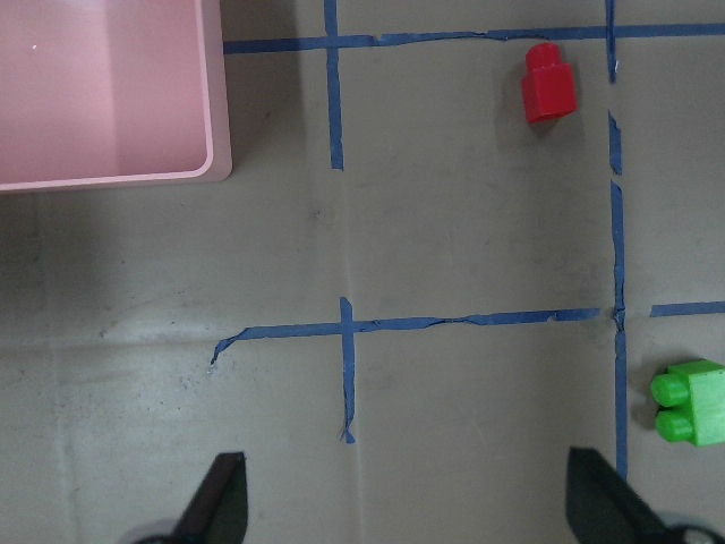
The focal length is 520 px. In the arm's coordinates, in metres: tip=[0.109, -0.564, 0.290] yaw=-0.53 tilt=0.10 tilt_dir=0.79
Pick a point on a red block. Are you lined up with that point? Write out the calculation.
Red block: at (547, 84)
Spot straight below the gripper: (372, 339)
Offset right in the image ~ 0.140 m
Offset up in the image ~ 0.205 m
Image right, in the arm's axes = (cos(yaw), sin(yaw)) = (cos(-0.53), sin(-0.53)) = (0.863, -0.506)
Image up, in the arm's axes = (-sin(yaw), cos(yaw)) = (0.506, 0.863)
Move = offset right * image right + offset up * image up = 0.140 * (0.863, -0.506) + 0.205 * (0.506, 0.863) = (0.225, 0.106) m
New position = tip + move = (0.109, -0.564) + (0.225, 0.106) = (0.334, -0.458) m
Distance to move = sqrt(0.225**2 + 0.106**2) = 0.249 m
Lined up (within 0.02 m)? 0.249 >= 0.02, so no
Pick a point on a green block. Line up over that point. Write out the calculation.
Green block: at (688, 402)
Spot straight below the gripper: (372, 339)
Offset right in the image ~ 0.263 m
Offset up in the image ~ -0.055 m
Image right, in the arm's axes = (cos(yaw), sin(yaw)) = (cos(-0.53), sin(-0.53)) = (0.863, -0.506)
Image up, in the arm's axes = (-sin(yaw), cos(yaw)) = (0.506, 0.863)
Move = offset right * image right + offset up * image up = 0.263 * (0.863, -0.506) + (-0.055) * (0.506, 0.863) = (0.199, -0.181) m
New position = tip + move = (0.109, -0.564) + (0.199, -0.181) = (0.308, -0.745) m
Distance to move = sqrt(0.199**2 + (-0.181)**2) = 0.269 m
Lined up already (within 0.02 m)? 0.269 >= 0.02, so no
